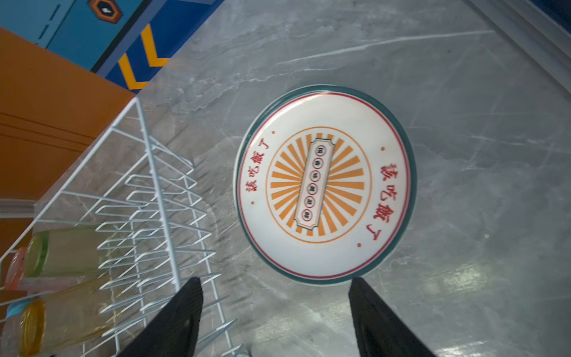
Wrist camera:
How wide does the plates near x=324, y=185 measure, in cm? The plates near x=324, y=185: about 18.6 centimetres.
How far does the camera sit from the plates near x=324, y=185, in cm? Somewhere near 20.2 centimetres.
